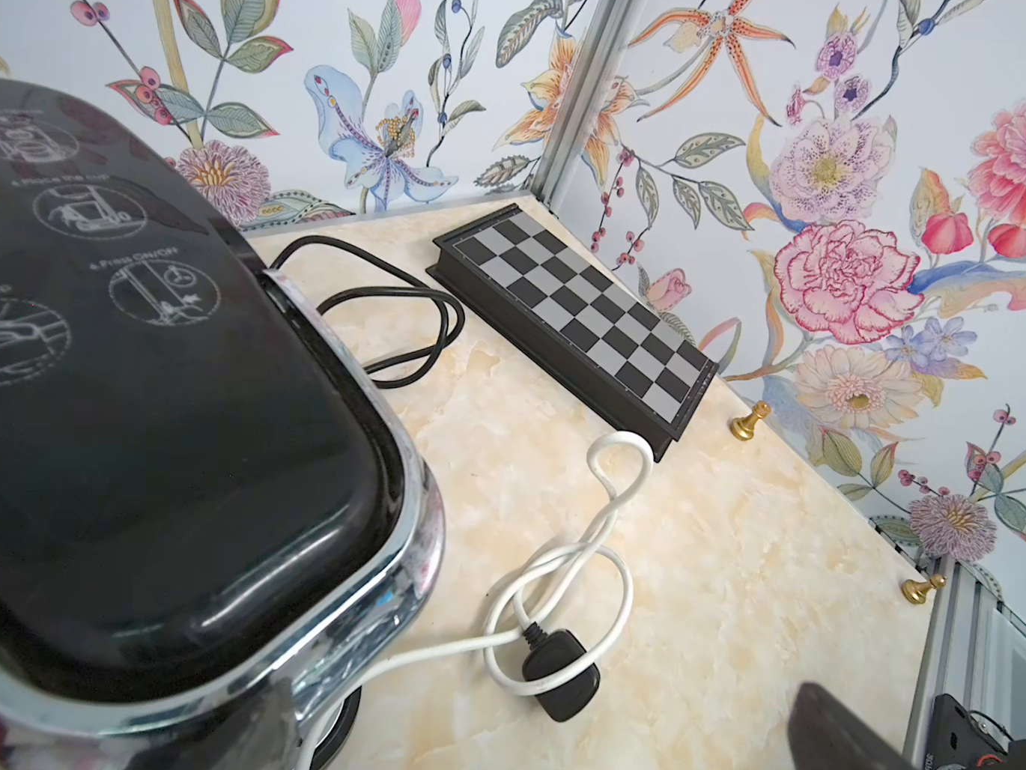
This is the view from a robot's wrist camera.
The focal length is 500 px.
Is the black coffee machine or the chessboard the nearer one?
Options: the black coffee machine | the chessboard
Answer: the black coffee machine
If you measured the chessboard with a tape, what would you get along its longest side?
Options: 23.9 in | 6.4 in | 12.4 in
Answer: 12.4 in
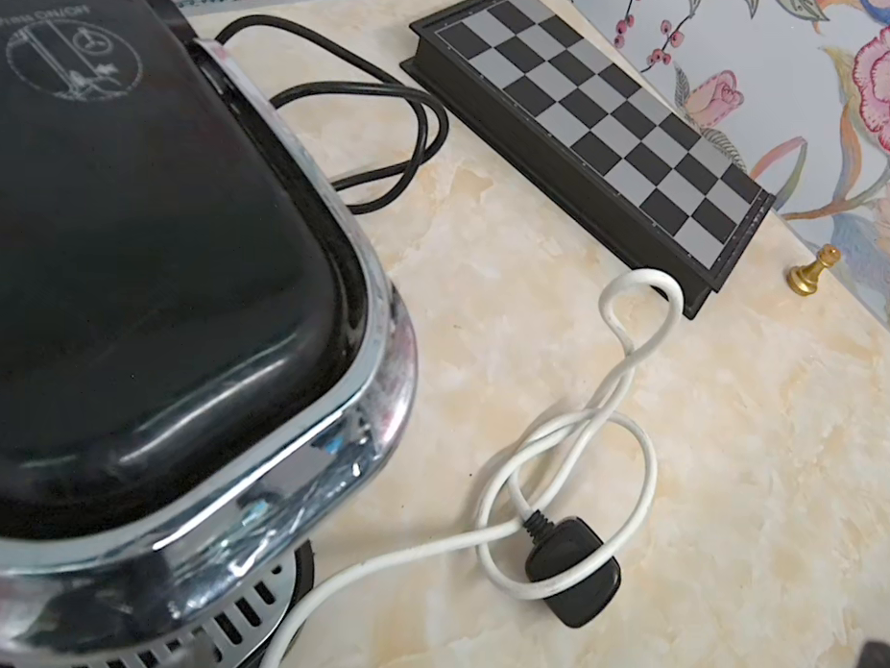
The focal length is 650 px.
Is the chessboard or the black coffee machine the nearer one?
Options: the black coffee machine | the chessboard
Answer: the black coffee machine
